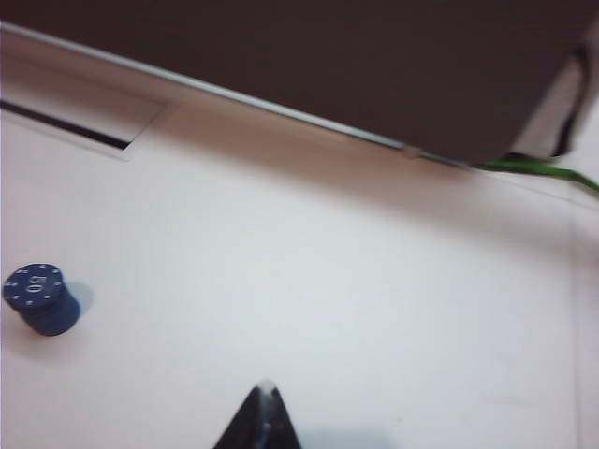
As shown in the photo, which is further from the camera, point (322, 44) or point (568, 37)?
point (322, 44)

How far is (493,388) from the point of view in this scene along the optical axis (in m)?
0.37

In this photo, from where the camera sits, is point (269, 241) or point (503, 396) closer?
point (503, 396)

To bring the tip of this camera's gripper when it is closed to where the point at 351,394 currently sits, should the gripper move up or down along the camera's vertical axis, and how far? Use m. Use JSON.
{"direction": "down", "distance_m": 0.106}

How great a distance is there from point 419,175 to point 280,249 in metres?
0.21

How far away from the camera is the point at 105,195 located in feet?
1.53

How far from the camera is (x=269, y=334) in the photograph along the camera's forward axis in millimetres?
383

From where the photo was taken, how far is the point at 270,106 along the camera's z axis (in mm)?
585

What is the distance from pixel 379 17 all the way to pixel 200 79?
0.26 meters

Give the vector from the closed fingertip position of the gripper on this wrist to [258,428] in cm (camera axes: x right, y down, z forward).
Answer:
(-0.1, 0.6, -0.6)

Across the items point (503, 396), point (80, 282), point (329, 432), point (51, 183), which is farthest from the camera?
point (51, 183)

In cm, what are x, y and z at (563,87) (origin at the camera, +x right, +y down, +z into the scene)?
(29.0, -15.2, 47.9)

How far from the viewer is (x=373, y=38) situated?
44.0 centimetres

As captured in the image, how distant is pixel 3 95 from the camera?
550 mm

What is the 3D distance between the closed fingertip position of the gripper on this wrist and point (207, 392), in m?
0.28

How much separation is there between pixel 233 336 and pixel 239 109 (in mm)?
322

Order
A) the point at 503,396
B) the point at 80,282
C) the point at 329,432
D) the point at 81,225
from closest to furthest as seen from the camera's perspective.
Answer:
the point at 329,432
the point at 503,396
the point at 80,282
the point at 81,225

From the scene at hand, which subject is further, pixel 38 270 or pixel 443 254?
pixel 443 254

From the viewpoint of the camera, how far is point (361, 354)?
380mm

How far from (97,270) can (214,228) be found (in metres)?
0.12

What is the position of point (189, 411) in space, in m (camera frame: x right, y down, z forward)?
(-0.091, 0.148, 0.338)

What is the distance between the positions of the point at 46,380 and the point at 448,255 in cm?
38.9

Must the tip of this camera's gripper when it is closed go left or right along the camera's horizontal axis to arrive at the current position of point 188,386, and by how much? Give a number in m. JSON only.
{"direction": "left", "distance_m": 0.086}

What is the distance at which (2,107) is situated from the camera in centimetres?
53.8

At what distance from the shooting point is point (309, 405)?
1.144 ft

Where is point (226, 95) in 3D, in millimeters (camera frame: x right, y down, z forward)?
(-109, -177, 591)

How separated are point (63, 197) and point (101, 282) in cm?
12.2
